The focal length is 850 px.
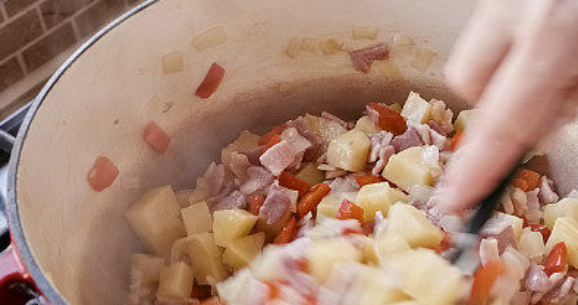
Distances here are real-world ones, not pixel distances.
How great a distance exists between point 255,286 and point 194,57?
0.84ft

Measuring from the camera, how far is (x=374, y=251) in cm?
61

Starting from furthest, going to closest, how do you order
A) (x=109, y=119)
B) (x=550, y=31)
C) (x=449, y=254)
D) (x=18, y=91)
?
(x=18, y=91)
(x=109, y=119)
(x=449, y=254)
(x=550, y=31)

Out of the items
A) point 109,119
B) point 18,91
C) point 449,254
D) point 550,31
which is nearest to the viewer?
point 550,31

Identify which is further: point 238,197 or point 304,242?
point 238,197

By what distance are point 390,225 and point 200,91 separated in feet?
0.85

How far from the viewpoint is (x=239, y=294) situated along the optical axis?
63cm

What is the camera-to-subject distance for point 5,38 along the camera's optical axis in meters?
0.94

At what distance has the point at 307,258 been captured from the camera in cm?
61

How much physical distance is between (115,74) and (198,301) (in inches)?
7.7

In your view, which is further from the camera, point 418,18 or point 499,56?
point 418,18

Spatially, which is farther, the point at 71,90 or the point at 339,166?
the point at 339,166

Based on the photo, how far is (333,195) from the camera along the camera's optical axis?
0.75 metres

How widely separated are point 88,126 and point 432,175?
284 mm

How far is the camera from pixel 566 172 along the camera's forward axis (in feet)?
2.40

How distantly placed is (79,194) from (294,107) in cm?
26

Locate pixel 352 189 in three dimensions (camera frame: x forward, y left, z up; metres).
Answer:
(0.76, -0.06, -0.03)

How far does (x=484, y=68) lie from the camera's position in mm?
486

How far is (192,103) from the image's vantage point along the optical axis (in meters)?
0.81

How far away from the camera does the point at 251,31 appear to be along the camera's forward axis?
2.59 ft

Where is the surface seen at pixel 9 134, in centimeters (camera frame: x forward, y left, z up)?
(86, 27, 2)

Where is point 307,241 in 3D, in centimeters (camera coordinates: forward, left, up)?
(64, -1, -7)

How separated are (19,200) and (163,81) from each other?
237 millimetres
